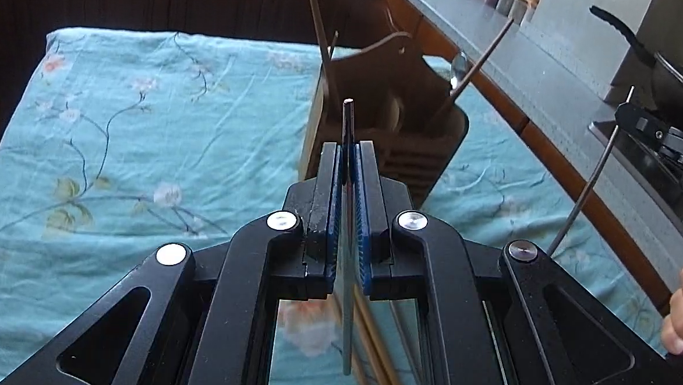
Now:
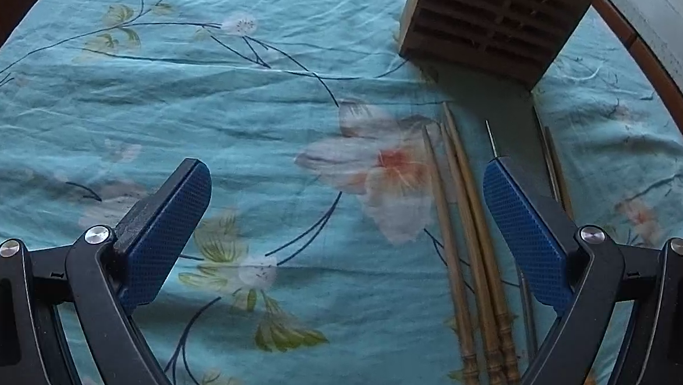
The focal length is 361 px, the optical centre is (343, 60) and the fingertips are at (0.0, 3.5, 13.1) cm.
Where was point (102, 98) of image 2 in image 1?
[76, 271]
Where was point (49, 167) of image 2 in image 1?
[53, 329]
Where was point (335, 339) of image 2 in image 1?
out of view
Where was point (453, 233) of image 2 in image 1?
[353, 343]
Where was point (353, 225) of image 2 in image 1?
[279, 348]
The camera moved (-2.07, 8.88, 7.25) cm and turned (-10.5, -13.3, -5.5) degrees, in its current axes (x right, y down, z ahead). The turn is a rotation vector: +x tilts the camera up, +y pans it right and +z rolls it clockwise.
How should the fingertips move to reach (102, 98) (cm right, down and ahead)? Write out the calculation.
In image 1: (76, 271)
Lens distortion: too large to triangulate
Depth by eye ≈ 20.3 cm
Right of the camera ≈ -16.3 cm
Down from the camera ≈ 2.6 cm
From the fingertips = (right, down, depth) - fingertips = (-16.3, 2.6, 20.3) - (0.0, 3.5, 13.1) = (-16.3, -0.9, 7.2) cm
Between the fingers? no
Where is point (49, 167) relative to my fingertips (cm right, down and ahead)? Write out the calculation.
In image 1: (53, 329)
Lens distortion: too large to triangulate
Depth by eye ≈ 15.6 cm
Right of the camera ≈ -17.8 cm
Down from the camera ≈ 6.5 cm
From the fingertips = (right, down, depth) - fingertips = (-17.8, 6.5, 15.6) - (0.0, 3.5, 13.1) = (-17.8, 3.0, 2.5) cm
Between the fingers? no
